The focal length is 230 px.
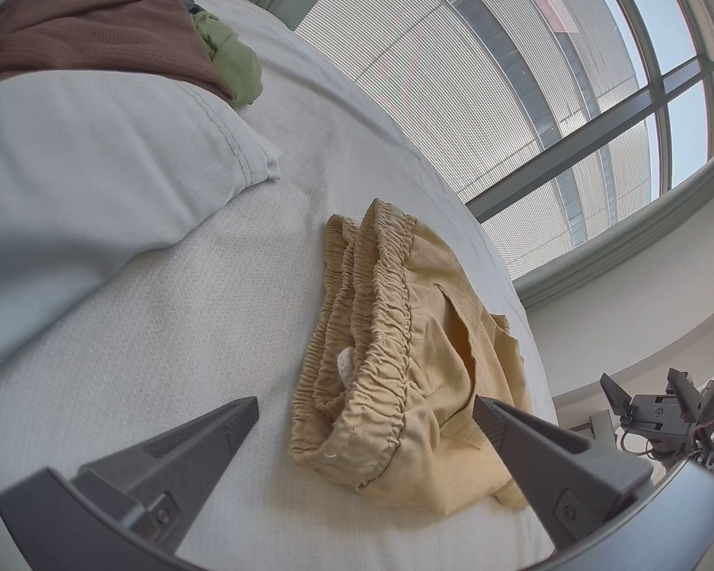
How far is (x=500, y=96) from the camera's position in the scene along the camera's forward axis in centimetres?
74.6

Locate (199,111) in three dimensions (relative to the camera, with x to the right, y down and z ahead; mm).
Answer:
(-82, -90, 88)

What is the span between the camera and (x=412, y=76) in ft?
2.553

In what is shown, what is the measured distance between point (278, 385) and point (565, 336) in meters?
2.103

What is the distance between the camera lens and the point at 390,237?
0.138m

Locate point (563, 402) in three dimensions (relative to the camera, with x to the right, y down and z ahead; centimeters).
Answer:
(154.3, 88.1, 124.6)

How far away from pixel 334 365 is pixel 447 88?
1.251 m

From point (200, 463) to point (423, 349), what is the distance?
104mm

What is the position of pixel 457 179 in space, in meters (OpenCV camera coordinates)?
(0.557, -0.589, 1.155)

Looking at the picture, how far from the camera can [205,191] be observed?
0.317ft

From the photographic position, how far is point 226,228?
0.113 m

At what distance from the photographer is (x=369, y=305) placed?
0.359 ft

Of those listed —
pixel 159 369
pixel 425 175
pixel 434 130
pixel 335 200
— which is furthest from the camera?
pixel 434 130

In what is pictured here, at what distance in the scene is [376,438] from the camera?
0.233 feet

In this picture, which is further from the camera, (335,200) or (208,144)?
(335,200)

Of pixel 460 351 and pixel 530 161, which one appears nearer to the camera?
pixel 460 351

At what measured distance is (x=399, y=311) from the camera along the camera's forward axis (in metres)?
0.108

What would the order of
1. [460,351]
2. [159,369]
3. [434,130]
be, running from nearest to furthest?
[159,369], [460,351], [434,130]

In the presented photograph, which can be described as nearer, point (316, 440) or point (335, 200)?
point (316, 440)

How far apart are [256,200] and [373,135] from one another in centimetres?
37.0

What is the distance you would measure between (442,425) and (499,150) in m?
1.351

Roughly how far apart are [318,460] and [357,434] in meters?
0.019

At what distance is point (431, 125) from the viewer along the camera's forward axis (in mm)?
948
